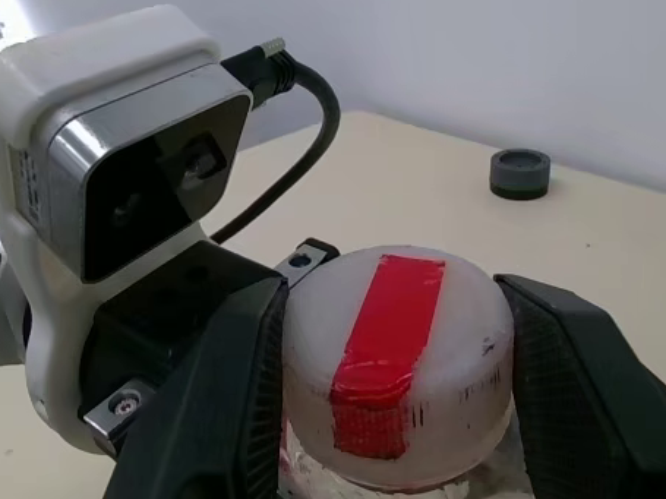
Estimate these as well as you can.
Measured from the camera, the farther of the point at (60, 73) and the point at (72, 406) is the point at (72, 406).
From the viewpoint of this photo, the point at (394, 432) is 0.08 meters away.
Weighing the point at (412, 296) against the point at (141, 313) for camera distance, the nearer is the point at (412, 296).
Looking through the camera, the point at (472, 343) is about 0.09 meters away.
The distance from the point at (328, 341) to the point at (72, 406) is 0.09 meters.
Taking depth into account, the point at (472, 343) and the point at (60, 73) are 0.08 meters apart.
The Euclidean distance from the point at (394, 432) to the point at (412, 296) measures 0.02 meters.
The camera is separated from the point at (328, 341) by 0.09 meters.
